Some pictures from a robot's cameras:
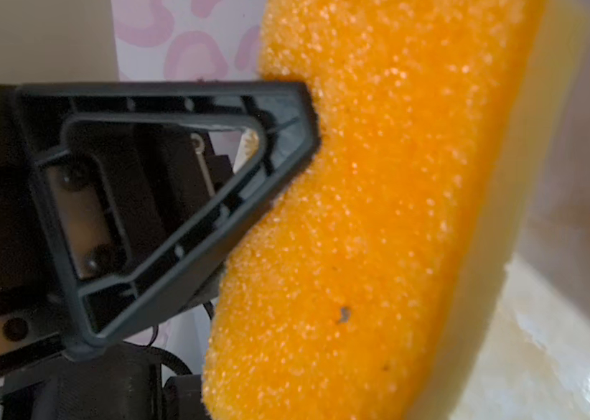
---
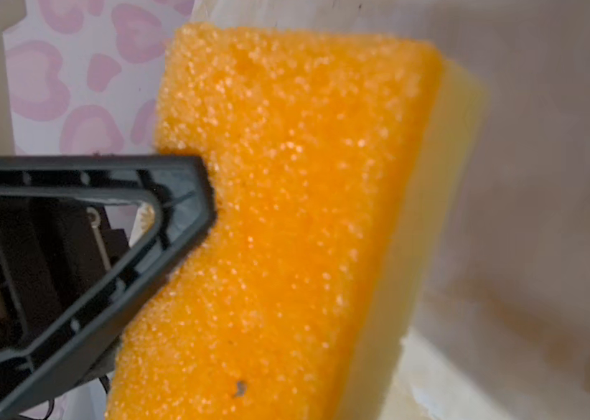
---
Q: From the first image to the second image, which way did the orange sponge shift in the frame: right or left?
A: Left
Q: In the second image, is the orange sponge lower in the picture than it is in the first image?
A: Yes
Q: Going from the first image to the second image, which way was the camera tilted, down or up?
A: Up
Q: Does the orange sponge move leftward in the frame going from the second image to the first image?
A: No
